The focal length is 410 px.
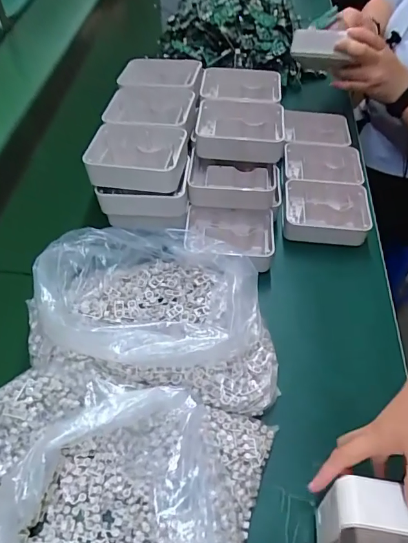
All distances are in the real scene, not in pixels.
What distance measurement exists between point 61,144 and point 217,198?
123.8 cm

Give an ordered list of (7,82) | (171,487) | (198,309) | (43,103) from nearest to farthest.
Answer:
(171,487)
(198,309)
(7,82)
(43,103)

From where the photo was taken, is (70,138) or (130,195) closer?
(130,195)

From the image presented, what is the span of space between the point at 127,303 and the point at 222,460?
0.23 m

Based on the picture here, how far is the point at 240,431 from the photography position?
0.44 metres

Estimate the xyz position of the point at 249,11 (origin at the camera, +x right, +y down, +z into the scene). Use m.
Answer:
(0.092, -0.527, 0.838)

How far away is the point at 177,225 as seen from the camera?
0.61 meters

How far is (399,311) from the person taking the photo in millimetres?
1333

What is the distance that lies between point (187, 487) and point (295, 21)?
93.5 cm

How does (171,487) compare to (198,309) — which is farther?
(198,309)

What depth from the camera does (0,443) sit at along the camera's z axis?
16.10 inches

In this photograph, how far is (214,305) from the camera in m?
0.53

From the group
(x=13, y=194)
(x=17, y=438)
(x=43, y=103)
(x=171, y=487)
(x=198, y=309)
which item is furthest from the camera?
(x=13, y=194)

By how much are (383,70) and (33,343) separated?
0.68 m

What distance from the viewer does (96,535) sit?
39.3 centimetres

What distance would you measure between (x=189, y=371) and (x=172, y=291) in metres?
0.13

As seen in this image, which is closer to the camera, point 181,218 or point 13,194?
point 181,218

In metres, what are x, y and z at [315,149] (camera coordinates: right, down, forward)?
(0.191, -0.208, 0.707)

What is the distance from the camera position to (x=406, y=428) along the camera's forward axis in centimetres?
36.5

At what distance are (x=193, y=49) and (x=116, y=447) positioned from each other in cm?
78.3

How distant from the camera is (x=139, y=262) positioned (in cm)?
57.7

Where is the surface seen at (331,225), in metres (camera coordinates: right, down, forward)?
(0.200, -0.072, 0.649)

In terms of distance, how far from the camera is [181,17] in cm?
91.2
